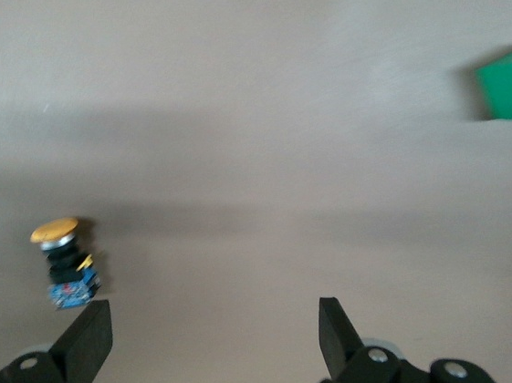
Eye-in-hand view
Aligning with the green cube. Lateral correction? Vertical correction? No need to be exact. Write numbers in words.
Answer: right twenty-two centimetres, then up twelve centimetres
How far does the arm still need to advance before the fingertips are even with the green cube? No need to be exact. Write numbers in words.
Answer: twelve centimetres
